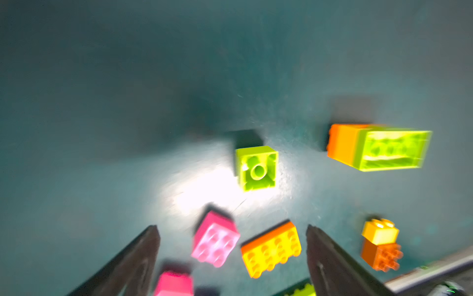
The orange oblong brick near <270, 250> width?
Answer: Approximately 3.4 centimetres
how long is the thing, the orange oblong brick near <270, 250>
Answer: Approximately 6.4 centimetres
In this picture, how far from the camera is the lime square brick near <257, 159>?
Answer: Approximately 14.1 centimetres
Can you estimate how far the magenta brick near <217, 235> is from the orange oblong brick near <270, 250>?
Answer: Approximately 6.5 centimetres
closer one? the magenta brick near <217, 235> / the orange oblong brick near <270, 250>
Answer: The magenta brick
